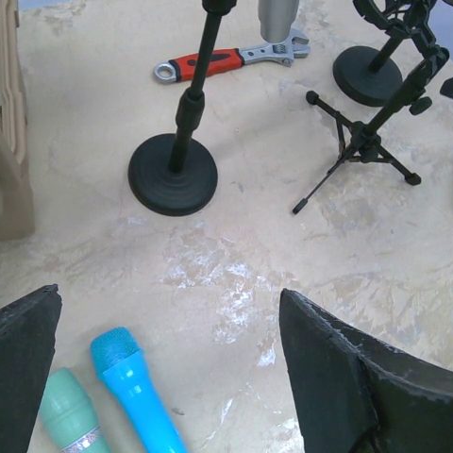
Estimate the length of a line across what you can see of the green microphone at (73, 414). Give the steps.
Real size: about 4.2 cm
Endpoints: (45, 426), (93, 407)
Size in the image = sqrt((93 - 45)^2 + (426 - 407)^2) = 52 px
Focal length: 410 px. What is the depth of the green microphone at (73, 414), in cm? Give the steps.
Depth = focal length * real size / size in the image = 410 * 4.2 / 52 = 33.1 cm
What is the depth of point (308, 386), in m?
0.11
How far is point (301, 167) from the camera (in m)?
0.54
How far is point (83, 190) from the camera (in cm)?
47.5
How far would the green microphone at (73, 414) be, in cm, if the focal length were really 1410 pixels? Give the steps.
Depth = focal length * real size / size in the image = 1410 * 4.2 / 52 = 113.9 cm
